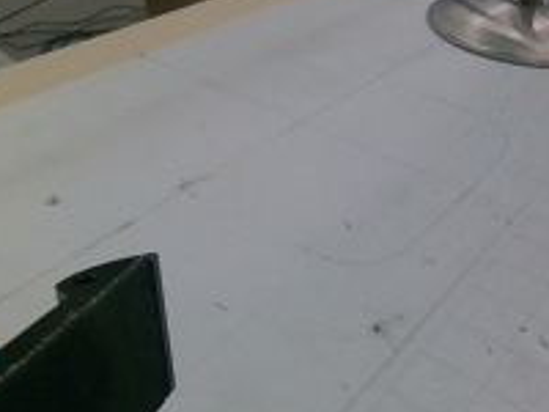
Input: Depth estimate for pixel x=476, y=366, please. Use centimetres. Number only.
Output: 18.8
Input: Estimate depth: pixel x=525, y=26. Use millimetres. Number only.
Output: 407
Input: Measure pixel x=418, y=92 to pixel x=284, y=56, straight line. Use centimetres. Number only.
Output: 9.1
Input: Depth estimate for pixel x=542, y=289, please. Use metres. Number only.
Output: 0.213
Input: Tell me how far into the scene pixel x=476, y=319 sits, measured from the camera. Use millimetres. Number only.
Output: 204
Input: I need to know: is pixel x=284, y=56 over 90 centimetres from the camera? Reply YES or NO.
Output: NO
